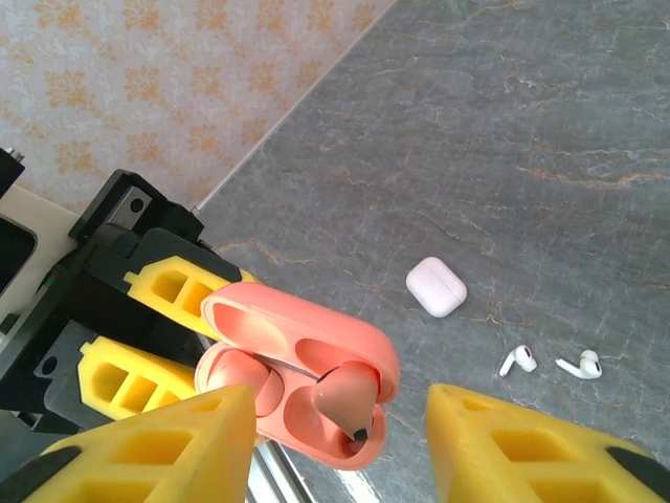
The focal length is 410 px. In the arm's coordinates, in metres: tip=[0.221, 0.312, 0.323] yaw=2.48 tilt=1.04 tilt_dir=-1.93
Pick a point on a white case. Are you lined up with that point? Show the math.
White case: pixel (437, 286)
Where the gripper would land if lowered vertically: (357, 407)
Error right in the image ≈ -0.036 m, ignoring height (the point only appears right of the landing spot because of the viewpoint)
Error up in the image ≈ 0.149 m
Image right, in the arm's axes = (cos(yaw), sin(yaw)) = (cos(2.48), sin(2.48)) = (-0.789, 0.614)
Image up, in the arm's axes = (-sin(yaw), cos(yaw)) = (-0.614, -0.789)
Move = error right × image right + error up × image up = -0.036 × (-0.789, 0.614) + 0.149 × (-0.614, -0.789) = (-0.063, -0.140) m
Goal = tip + move = (0.221, 0.312) + (-0.063, -0.140) = (0.158, 0.172) m
Distance to move = √((-0.063)² + (-0.140)²) = 0.154 m
Lined up (within 0.02 m)? 0.154 ≥ 0.02, so no
